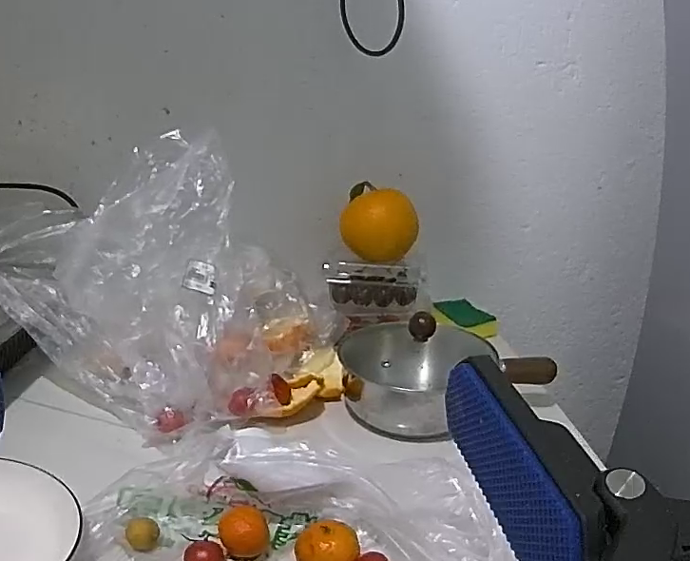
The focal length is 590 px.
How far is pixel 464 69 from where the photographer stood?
0.78m

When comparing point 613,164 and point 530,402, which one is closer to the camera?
point 530,402

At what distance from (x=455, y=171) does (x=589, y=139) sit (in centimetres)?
22.9

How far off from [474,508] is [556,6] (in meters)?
0.70

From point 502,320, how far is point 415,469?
44.4 centimetres

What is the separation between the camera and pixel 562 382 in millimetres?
950

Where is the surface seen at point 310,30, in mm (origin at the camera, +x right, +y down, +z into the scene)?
(-39, -337, 744)

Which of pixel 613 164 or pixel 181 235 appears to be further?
pixel 613 164

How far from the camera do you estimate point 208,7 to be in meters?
0.72

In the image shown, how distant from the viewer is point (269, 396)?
0.57 meters

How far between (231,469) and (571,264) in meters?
0.67

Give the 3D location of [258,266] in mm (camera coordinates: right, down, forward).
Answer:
(-100, -16, 679)

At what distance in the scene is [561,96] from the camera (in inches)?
31.79

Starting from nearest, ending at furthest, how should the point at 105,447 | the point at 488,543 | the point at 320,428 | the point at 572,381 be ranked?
the point at 488,543 < the point at 105,447 < the point at 320,428 < the point at 572,381

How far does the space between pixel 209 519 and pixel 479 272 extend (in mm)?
575

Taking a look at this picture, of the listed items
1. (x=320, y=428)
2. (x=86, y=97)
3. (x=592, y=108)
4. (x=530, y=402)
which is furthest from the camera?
(x=592, y=108)

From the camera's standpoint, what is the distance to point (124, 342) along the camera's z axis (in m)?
0.53

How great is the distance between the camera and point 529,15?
0.77m

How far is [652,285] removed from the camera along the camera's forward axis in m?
0.67

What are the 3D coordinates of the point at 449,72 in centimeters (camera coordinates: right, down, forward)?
(15.5, -28.5, 78.1)

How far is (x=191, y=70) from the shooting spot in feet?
2.44

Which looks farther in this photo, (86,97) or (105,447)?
(86,97)

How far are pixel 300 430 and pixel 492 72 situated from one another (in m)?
0.55
